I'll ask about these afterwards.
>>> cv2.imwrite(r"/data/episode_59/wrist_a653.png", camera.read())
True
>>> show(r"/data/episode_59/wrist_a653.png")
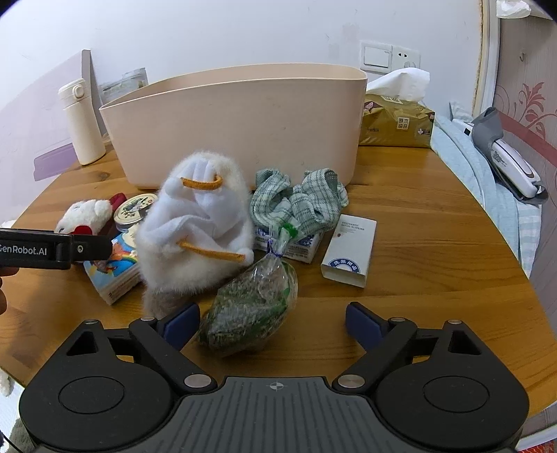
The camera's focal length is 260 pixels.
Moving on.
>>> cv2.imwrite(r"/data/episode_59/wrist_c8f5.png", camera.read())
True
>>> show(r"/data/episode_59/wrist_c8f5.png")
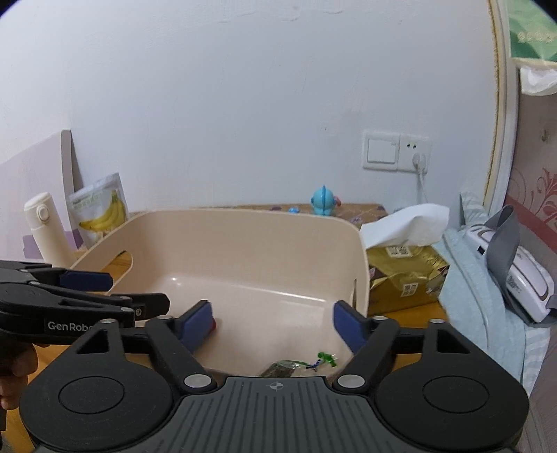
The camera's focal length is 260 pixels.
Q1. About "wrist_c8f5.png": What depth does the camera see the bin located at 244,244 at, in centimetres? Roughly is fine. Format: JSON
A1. {"result_cm": 33}

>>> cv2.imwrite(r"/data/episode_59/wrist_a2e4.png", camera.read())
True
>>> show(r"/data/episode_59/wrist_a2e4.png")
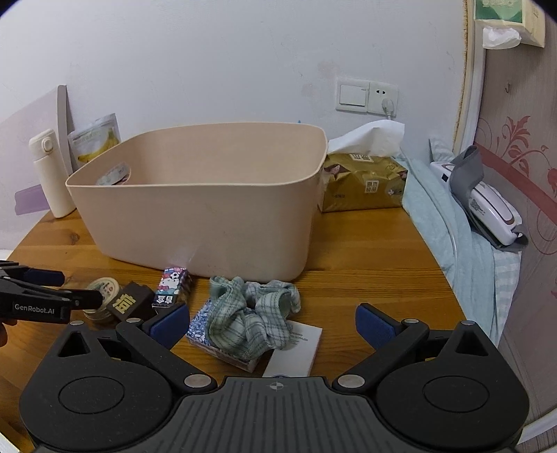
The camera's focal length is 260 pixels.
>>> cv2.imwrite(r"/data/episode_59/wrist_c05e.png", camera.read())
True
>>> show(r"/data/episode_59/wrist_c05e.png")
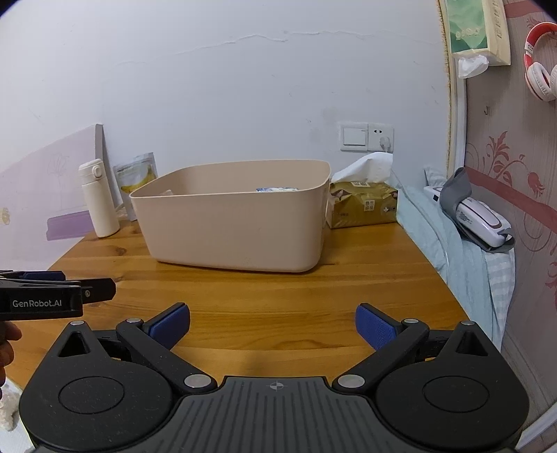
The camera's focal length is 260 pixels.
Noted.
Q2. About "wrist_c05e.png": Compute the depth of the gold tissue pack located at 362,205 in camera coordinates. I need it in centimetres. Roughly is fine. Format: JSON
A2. {"result_cm": 44}

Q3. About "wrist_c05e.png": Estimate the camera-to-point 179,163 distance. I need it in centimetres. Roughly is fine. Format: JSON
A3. {"result_cm": 77}

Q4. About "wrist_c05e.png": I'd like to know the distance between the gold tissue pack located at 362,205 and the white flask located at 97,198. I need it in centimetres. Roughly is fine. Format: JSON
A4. {"result_cm": 56}

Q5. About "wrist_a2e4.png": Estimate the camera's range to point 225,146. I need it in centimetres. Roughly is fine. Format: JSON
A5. {"result_cm": 36}

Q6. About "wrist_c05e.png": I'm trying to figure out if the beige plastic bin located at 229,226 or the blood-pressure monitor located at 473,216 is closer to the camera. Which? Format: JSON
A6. {"result": "beige plastic bin"}

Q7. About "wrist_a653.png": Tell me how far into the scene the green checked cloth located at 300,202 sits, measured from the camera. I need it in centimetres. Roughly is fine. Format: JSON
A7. {"result_cm": 18}

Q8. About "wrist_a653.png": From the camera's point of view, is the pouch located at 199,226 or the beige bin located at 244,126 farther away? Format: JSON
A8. {"result": "beige bin"}

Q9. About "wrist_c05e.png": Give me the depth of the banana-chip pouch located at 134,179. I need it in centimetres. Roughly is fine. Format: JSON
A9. {"result_cm": 57}

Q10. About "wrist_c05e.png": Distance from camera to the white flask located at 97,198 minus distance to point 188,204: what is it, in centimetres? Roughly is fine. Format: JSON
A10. {"result_cm": 17}

